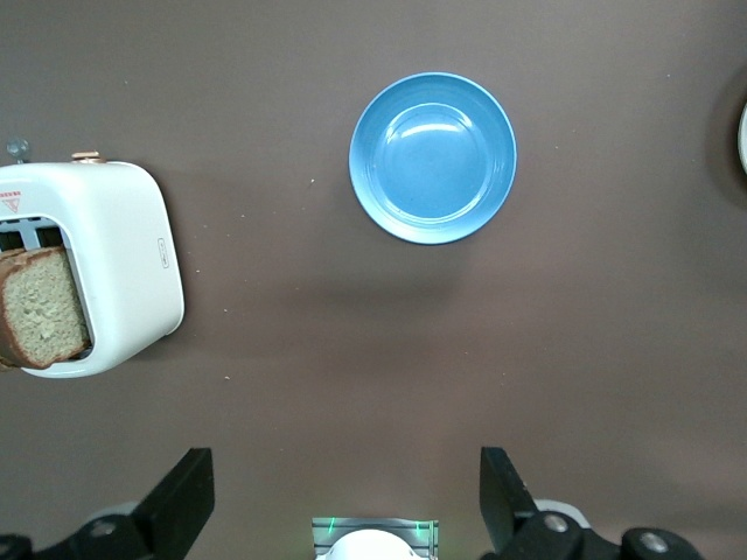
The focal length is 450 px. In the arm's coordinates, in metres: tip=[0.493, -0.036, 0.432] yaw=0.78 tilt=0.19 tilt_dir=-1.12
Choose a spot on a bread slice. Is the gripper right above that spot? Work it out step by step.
Bread slice: pixel (42, 321)
Going straight down, the gripper lands at: (391, 241)
Error right in the picture ~ -0.325 m
Error up in the picture ~ -0.039 m
Picture right, in the arm's axes = (cos(yaw), sin(yaw)) = (cos(0.78), sin(0.78)) = (0.711, 0.703)
Picture up, in the arm's axes = (-sin(yaw), cos(yaw)) = (-0.703, 0.711)
Move = error right * picture right + error up * picture up = -0.325 * (0.711, 0.703) + (-0.039) * (-0.703, 0.711) = (-0.204, -0.256) m
Goal = tip + move = (0.493, -0.036) + (-0.204, -0.256) = (0.289, -0.292) m
Length of the move = sqrt((-0.204)**2 + (-0.256)**2) = 0.327 m
Lined up (within 0.02 m)? 0.327 >= 0.02, so no
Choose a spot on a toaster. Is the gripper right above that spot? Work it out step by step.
Toaster: pixel (89, 204)
Going straight down, the gripper lands at: (391, 241)
Error right in the picture ~ -0.296 m
Error up in the picture ~ 0.066 m
Picture right, in the arm's axes = (cos(yaw), sin(yaw)) = (cos(0.78), sin(0.78)) = (0.711, 0.703)
Picture up, in the arm's axes = (-sin(yaw), cos(yaw)) = (-0.703, 0.711)
Move = error right * picture right + error up * picture up = -0.296 * (0.711, 0.703) + 0.066 * (-0.703, 0.711) = (-0.257, -0.161) m
Goal = tip + move = (0.493, -0.036) + (-0.257, -0.161) = (0.236, -0.197) m
Length of the move = sqrt((-0.257)**2 + (-0.161)**2) = 0.303 m
Lined up (within 0.02 m)? 0.303 >= 0.02, so no
